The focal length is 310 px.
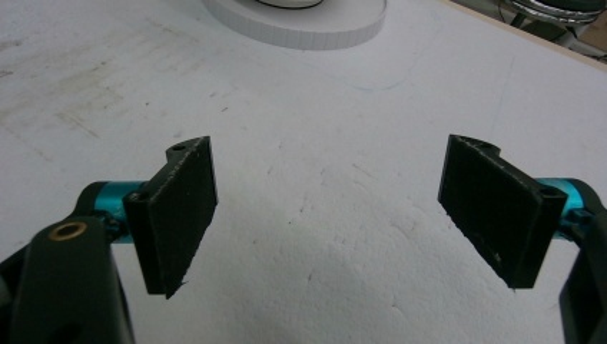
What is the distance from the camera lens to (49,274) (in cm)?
5.3

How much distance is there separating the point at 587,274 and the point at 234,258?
11.3 cm

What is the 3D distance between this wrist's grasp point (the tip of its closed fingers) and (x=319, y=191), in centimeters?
4.9

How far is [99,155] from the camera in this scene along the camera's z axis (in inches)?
6.02

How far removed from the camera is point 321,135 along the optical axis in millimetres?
185

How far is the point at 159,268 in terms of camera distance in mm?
73

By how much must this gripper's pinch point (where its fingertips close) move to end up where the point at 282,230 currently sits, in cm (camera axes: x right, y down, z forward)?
(-1.8, 2.1, 3.3)

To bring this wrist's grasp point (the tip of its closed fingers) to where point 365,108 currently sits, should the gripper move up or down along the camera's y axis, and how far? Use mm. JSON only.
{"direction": "up", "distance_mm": 49}

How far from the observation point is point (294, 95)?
0.20 m

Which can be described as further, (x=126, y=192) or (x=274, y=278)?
(x=274, y=278)

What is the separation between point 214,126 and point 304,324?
114 mm

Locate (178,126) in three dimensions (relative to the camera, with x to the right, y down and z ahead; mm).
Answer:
(-69, -25, 172)

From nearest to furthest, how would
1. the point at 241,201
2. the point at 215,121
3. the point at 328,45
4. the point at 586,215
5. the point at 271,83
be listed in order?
the point at 586,215
the point at 241,201
the point at 215,121
the point at 271,83
the point at 328,45

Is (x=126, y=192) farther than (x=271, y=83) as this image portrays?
No

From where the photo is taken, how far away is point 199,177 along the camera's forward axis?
97mm

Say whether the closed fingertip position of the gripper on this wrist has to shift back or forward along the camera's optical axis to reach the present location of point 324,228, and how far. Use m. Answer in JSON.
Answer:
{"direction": "forward", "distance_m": 0.036}

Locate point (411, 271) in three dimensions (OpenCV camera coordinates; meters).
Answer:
(0.050, 0.046, 0.142)

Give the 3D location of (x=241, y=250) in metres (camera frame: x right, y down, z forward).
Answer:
(-0.027, 0.034, 0.136)

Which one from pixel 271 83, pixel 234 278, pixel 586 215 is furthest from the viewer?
pixel 271 83

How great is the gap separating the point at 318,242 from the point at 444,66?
0.642 ft

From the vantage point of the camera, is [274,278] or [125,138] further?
[125,138]

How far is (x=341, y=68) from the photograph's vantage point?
230mm

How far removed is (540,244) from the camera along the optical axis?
0.07 meters

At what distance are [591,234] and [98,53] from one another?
251 millimetres

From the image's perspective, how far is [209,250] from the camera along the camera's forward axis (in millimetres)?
134

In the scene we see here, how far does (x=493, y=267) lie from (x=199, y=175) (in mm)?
89

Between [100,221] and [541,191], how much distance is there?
0.10 meters
